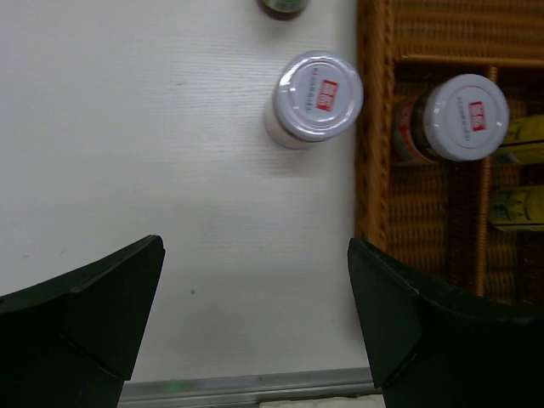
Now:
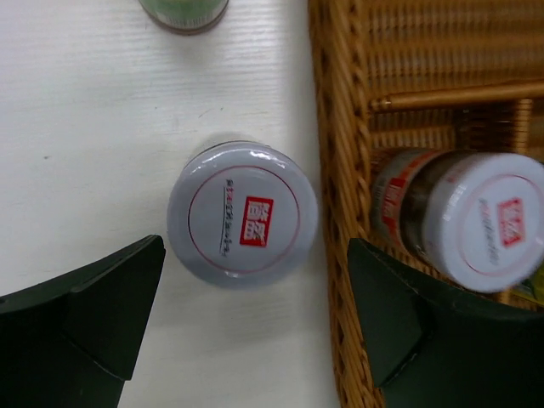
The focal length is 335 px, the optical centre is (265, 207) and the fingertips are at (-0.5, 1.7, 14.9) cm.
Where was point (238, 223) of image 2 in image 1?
[317, 93]
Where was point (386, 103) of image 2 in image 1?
[404, 57]
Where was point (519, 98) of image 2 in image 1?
[489, 65]
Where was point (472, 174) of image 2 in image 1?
[451, 83]
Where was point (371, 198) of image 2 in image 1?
[392, 117]
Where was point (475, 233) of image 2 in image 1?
[456, 122]
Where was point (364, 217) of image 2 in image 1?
[387, 129]
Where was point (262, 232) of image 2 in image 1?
[329, 102]
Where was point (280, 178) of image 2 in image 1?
[342, 71]
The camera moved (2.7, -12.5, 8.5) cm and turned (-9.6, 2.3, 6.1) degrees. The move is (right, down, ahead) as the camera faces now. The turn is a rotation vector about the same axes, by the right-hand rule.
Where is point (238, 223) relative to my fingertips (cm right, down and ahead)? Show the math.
In image 1: (317, 93)
Lens distortion: small
Without the rotation = (317, 93) rotated by (9.6, -2.3, -6.1) degrees = (290, 22)
Parallax in y = 22 − 223 = -201 px
Pixels from centre = 22 − 207 = -185 px
Depth = (focal length × move down − pixels from centre × move ahead) ÷ parallax = (335 × (-12.5) − (-185) × 8.5) ÷ (-201) = (-4187.5 − (-1572.5)) ÷ (-201) = -2615 ÷ (-201) = 13.0 cm
Right of the camera = (x − centre x) × depth ÷ focal length = (238 − 265) × 13.0 ÷ 335 = -1.0 cm
Down from the camera = (y − centre y) × depth ÷ focal length = (223 − 207) × 13.0 ÷ 335 = 0.6 cm
Offset = (right, down, depth) − fingertips = (-1.0, 0.6, 13.0) − (-0.5, 1.7, 14.9) = (-0.5, -1.1, -1.9) cm
Between the fingers? no
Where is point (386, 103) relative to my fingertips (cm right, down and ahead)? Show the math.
In image 1: (404, 57)
Lens distortion: small
Without the rotation = (404, 57) rotated by (9.6, -2.3, -6.1) degrees = (380, -28)
Parallax in y = -28 − 103 = -131 px
Pixels from centre = -28 − 207 = -235 px
Depth = (focal length × move down − pixels from centre × move ahead) ÷ parallax = (335 × (-12.5) − (-235) × 8.5) ÷ (-131) = (-4187.5 − (-1997.5)) ÷ (-131) = -2190 ÷ (-131) = 16.7 cm
Right of the camera = (x − centre x) × depth ÷ focal length = (386 − 265) × 16.7 ÷ 335 = 6.0 cm
Down from the camera = (y − centre y) × depth ÷ focal length = (103 − 207) × 16.7 ÷ 335 = -5.2 cm
Offset = (right, down, depth) − fingertips = (6.0, -5.2, 16.7) − (-0.5, 1.7, 14.9) = (6.5, -6.9, 1.8) cm
Between the fingers? no
